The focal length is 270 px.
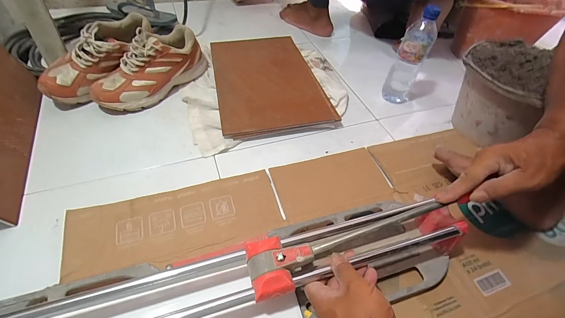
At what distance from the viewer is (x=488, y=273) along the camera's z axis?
440 millimetres

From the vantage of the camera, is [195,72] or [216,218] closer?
[216,218]

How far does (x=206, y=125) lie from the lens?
59.7 centimetres

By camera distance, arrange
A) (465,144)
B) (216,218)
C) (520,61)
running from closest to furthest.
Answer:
1. (216,218)
2. (520,61)
3. (465,144)

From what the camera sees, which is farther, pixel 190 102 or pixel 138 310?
pixel 190 102

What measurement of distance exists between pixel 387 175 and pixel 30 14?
87.6 centimetres

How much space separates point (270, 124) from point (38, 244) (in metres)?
0.449

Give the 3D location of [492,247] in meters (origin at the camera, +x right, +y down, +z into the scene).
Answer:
(0.364, 0.154, 0.474)

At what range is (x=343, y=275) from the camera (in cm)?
31.2

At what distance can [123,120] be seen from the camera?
0.615 m

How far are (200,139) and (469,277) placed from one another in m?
0.544

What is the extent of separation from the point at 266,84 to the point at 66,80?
43.9 centimetres

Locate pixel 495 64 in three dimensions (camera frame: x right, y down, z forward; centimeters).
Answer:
(43.8, -19.5, 56.4)

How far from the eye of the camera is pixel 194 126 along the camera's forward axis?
59.3 cm

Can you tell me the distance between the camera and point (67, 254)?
1.336 feet

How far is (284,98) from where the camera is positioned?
2.157ft

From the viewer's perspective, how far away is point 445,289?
0.420 m

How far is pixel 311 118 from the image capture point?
61.3 cm

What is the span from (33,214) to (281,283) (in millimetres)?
445

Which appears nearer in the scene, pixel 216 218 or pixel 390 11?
pixel 216 218

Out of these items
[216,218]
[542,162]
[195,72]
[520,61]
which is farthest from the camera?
[195,72]

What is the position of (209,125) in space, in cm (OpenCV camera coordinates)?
(-15.8, -7.2, 59.6)

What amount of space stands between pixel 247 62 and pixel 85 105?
0.400 m
